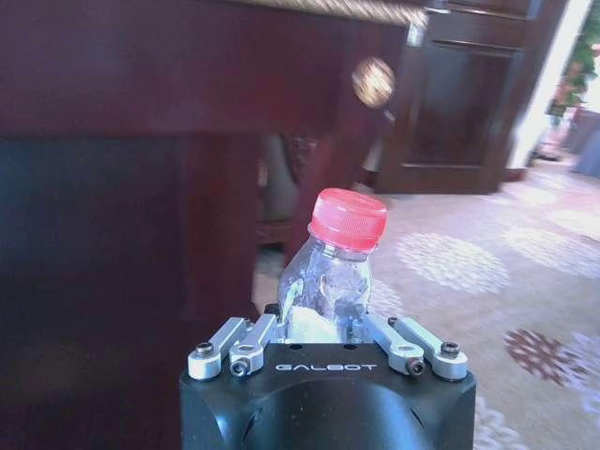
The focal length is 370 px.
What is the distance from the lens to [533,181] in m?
2.627

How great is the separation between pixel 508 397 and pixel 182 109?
102.8 centimetres

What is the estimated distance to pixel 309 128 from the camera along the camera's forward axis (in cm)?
37.3

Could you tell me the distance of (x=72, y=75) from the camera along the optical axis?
0.884ft

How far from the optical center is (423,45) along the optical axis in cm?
177.0

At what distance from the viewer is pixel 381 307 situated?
3.844 feet

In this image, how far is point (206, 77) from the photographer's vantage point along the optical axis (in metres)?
0.309

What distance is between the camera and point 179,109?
311 mm

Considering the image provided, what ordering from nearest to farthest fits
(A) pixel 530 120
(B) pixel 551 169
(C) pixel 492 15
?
(C) pixel 492 15, (A) pixel 530 120, (B) pixel 551 169

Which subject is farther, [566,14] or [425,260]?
[566,14]

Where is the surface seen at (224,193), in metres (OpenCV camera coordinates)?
(-0.159, -0.074, 0.813)

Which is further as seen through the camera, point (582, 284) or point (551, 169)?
point (551, 169)

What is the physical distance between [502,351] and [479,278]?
1.268 feet

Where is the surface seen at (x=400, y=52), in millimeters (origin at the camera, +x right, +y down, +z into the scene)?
(107, -179, 376)

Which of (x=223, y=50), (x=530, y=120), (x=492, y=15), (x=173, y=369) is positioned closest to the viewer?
(x=223, y=50)

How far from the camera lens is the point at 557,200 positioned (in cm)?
231.8

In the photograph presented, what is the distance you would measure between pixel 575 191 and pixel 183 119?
9.843 feet

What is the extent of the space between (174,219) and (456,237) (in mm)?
1355

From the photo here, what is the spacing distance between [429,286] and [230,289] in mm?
754

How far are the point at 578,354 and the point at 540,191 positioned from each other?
1.689m

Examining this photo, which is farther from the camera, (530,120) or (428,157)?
(530,120)

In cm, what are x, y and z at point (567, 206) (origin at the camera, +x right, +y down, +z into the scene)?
(166.2, -12.4, 223.1)

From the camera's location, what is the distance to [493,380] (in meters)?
0.963
